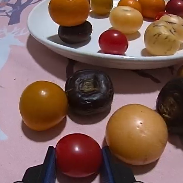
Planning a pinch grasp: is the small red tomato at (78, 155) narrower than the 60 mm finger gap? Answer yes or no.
yes
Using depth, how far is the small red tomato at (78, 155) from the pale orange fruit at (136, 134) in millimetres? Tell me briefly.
That's roughly 37 mm.
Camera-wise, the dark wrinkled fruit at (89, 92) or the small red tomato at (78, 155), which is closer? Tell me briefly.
The small red tomato is closest.
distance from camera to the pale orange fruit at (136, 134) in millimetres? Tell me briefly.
About 105 mm from the camera.
